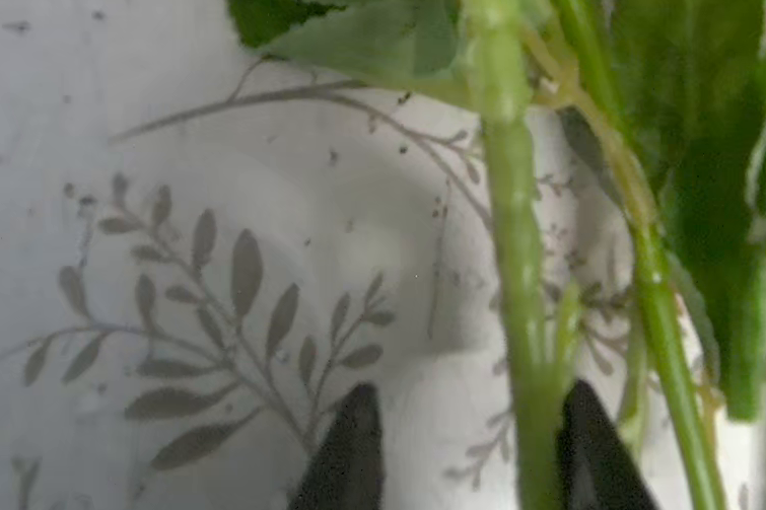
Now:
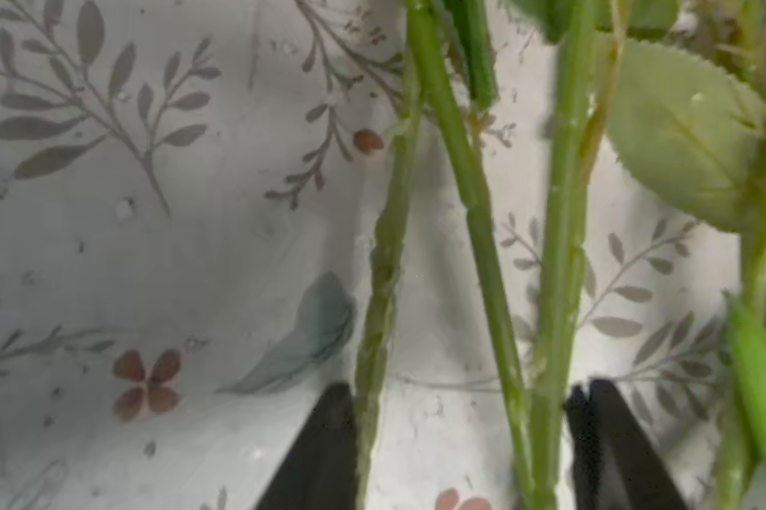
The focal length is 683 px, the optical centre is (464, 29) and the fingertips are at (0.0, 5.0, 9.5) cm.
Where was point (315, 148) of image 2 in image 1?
[501, 409]
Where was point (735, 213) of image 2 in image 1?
out of view
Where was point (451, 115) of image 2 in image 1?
[681, 383]
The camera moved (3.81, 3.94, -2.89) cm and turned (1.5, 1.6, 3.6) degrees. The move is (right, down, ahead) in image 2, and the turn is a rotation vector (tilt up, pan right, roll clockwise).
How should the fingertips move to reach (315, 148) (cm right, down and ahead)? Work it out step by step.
Same point in image 1: (501, 409)
Lens distortion: small
Corrected for the turn = (501, 409) rotated by (-1.5, -1.6, -3.6) degrees = (507, 430)
Parallax in y = 430 - 148 = 282 px
Pixels from centre = 430 - 29 = 401 px
Depth = (focal length · move down - pixels from centre · move ahead) / parallax = (683 · 3.94 - 401 · (-2.89)) / 282 = (2691.02 - (-1158.89)) / 282 = 3849.91 / 282 = 13.7 cm
Right of the camera ≈ -3.0 cm
Down from the camera ≈ 2.2 cm
From the fingertips = (right, down, depth) - fingertips = (-3.0, 2.2, 13.7) - (0.0, 5.0, 9.5) = (-3.0, -2.8, 4.2) cm
Would closing now pinch that exact spot? no
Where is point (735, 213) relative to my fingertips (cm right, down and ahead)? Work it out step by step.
Same point in image 1: out of view, so can't triangulate
Depth by eye ≈ 15.3 cm
Right of the camera ≈ 6.1 cm
Down from the camera ≈ 3.9 cm
From the fingertips = (right, down, depth) - fingertips = (6.1, 3.9, 15.3) - (0.0, 5.0, 9.5) = (6.1, -1.1, 5.8) cm
Would closing now pinch that exact spot? no
